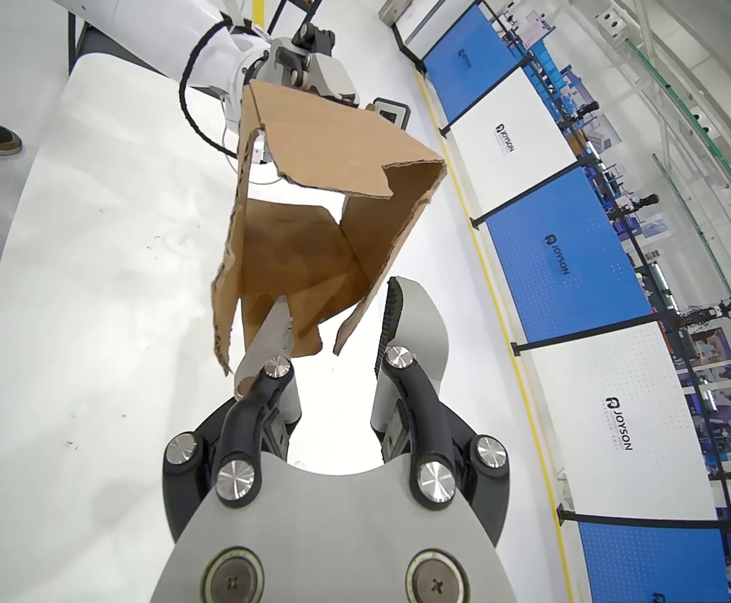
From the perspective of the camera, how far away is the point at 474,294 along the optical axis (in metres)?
2.308

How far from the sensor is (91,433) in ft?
0.949

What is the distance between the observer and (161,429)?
0.329 meters

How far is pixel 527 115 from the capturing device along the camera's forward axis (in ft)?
7.895

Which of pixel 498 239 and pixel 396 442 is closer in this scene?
pixel 396 442

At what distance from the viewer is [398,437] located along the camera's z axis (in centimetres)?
7.7

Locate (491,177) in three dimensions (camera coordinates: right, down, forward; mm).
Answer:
(1377, -1156, 2673)

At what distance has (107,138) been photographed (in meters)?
0.407

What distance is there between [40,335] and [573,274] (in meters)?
2.900

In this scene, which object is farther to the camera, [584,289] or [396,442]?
[584,289]

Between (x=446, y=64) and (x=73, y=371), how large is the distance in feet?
12.891

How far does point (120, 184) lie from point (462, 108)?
11.057 ft

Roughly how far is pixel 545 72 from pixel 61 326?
536.1 centimetres

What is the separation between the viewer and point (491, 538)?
61 millimetres

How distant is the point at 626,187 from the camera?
3.480 m

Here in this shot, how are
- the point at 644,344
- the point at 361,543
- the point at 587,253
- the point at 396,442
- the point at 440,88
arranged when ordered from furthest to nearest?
the point at 440,88 → the point at 587,253 → the point at 644,344 → the point at 396,442 → the point at 361,543

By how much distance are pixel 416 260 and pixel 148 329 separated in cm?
174.7

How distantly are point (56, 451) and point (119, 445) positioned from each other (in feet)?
0.180

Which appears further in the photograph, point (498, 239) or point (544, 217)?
point (498, 239)

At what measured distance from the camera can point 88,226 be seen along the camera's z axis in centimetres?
35.5

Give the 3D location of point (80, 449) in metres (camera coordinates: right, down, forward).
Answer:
(-0.283, 0.161, 0.280)

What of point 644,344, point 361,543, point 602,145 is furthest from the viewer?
point 602,145

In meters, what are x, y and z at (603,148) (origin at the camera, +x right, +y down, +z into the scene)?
(3.530, -2.045, 3.601)
